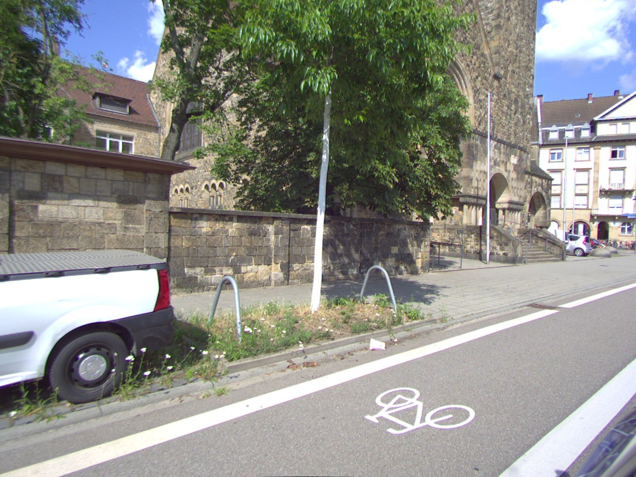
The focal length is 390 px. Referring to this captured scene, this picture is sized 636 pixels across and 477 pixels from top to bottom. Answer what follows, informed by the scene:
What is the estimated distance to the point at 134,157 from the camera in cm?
695

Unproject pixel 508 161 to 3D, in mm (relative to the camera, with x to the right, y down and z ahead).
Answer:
(11523, -4520, 24219)

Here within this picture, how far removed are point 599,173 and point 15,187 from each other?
7183 centimetres

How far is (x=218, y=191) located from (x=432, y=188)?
1558 cm

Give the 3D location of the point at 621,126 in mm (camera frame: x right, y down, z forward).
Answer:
(44431, -15796, 58984)

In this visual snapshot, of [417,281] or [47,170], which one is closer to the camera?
[47,170]

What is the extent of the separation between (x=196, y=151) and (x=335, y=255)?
4488 mm

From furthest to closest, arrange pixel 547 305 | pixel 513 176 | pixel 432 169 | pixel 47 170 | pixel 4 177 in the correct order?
1. pixel 513 176
2. pixel 432 169
3. pixel 547 305
4. pixel 47 170
5. pixel 4 177

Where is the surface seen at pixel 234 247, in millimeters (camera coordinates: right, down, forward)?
(-1892, 185, 8833)

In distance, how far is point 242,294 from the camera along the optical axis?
8.25 meters

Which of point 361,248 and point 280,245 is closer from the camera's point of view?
point 280,245

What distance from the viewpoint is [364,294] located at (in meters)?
8.84

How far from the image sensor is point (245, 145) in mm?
9624

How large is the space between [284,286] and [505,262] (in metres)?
14.5

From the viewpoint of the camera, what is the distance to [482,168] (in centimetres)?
2218

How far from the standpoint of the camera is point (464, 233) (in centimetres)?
2168

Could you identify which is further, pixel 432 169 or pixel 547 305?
pixel 432 169

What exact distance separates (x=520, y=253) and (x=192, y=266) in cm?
1700

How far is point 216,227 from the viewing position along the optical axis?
8.53 meters

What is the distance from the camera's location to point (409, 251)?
43.1 feet

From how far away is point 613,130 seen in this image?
59.5 m

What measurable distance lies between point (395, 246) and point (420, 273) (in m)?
1.36

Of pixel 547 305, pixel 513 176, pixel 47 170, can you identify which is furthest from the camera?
pixel 513 176
